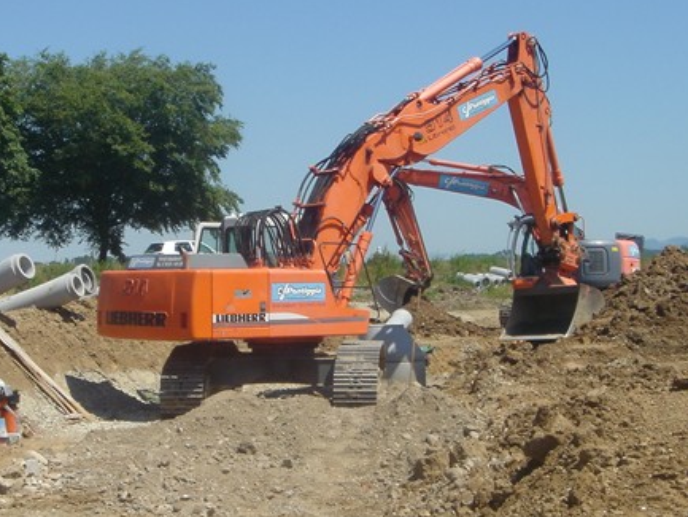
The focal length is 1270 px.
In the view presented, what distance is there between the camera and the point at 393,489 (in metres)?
9.30

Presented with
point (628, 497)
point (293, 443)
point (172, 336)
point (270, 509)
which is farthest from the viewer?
point (172, 336)

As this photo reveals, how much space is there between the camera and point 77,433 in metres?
13.9

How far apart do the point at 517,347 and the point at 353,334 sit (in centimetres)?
353

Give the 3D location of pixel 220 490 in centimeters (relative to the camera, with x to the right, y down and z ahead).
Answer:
(-92, 173, 938)

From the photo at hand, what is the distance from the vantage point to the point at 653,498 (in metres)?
6.62

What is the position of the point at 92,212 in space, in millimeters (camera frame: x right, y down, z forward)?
(-7841, -1438, 39498)

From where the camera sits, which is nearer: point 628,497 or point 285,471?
point 628,497

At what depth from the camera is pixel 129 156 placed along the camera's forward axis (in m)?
37.7

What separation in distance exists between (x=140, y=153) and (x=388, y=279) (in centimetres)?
2161

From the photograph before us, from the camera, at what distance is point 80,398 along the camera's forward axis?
53.0 feet

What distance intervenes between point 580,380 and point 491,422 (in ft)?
7.87

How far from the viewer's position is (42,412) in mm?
14750

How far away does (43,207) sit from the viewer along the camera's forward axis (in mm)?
39268

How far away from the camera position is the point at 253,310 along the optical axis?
13426 millimetres

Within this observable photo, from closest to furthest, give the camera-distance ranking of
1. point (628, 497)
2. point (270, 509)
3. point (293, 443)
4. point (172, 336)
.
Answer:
point (628, 497) < point (270, 509) < point (293, 443) < point (172, 336)

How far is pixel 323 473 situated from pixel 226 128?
30873 mm

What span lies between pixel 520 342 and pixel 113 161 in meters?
22.6

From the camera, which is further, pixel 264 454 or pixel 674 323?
pixel 674 323

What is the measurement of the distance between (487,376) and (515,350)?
5.44 feet

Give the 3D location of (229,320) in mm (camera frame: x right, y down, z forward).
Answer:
(-1199, 650, 13250)

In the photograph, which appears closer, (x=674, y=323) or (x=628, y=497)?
(x=628, y=497)

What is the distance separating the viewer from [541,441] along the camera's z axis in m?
8.20
